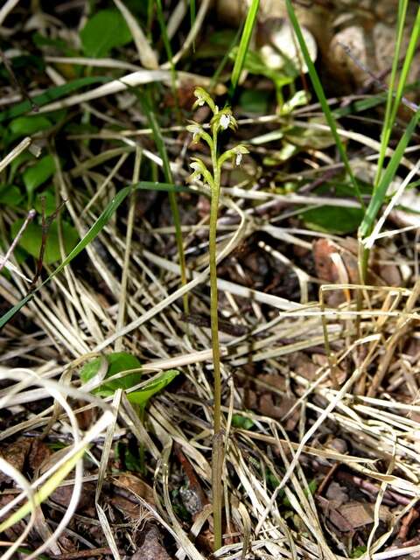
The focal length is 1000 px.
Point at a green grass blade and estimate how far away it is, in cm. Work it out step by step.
Pixel: (169, 180)
Endpoints: (134, 87), (186, 311)
Size in pixels = √((186 - 134)² + (311 - 87)²) = 230 px
Real size ≈ 8.1 cm
Depth = focal length · real size / size in pixels = 1000 · 8.1 / 230 = 35.2 cm
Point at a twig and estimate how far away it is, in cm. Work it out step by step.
Pixel: (45, 238)
Endpoints: (31, 290), (62, 200)
Size in pixels = √((62 - 31)² + (290 - 200)²) = 95 px
Real size ≈ 3.2 cm
Depth = focal length · real size / size in pixels = 1000 · 3.2 / 95 = 33.7 cm
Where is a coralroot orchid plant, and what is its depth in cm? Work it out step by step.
Pixel: (214, 185)
Endpoints: (200, 87), (218, 546)
Size in pixels = √((218 - 200)² + (546 - 87)²) = 459 px
Real size ≈ 12.8 cm
Depth = focal length · real size / size in pixels = 1000 · 12.8 / 459 = 27.9 cm
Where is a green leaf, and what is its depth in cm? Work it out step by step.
Pixel: (52, 241)
Endpoints: (11, 234), (76, 243)
Size in pixels = √((76 - 11)² + (243 - 234)²) = 66 px
Real size ≈ 2.5 cm
Depth = focal length · real size / size in pixels = 1000 · 2.5 / 66 = 37.9 cm
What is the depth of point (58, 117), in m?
0.422
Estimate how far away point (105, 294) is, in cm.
39.0
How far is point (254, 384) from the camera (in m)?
0.369
